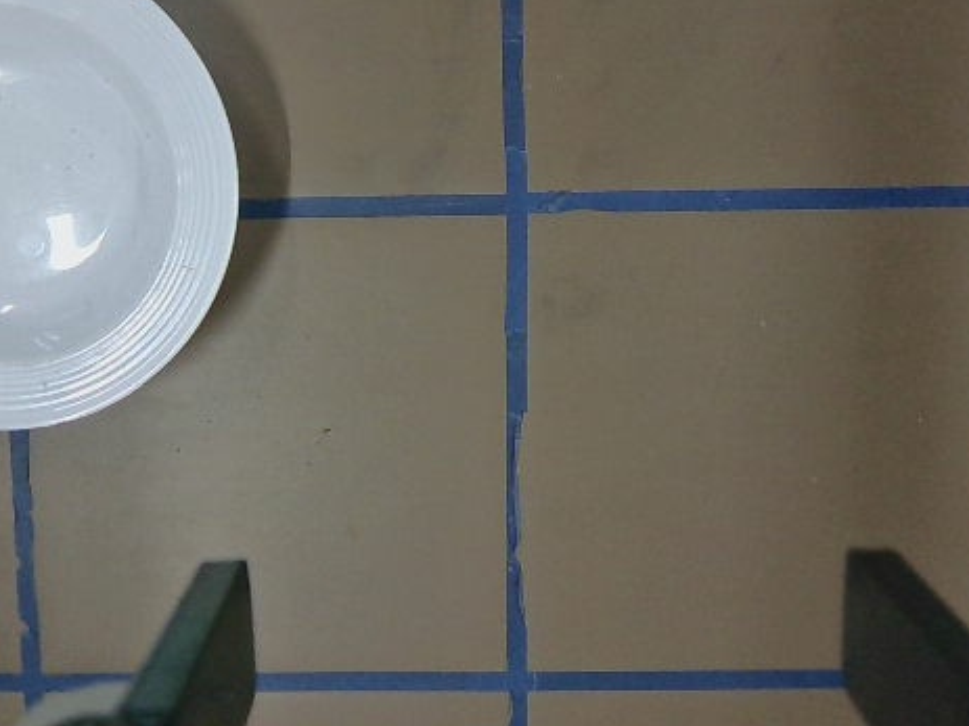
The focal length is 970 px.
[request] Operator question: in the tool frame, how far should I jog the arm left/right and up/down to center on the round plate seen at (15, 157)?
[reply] left 9.0 in / up 2.2 in
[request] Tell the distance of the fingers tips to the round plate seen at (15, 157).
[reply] approx 15.3 in
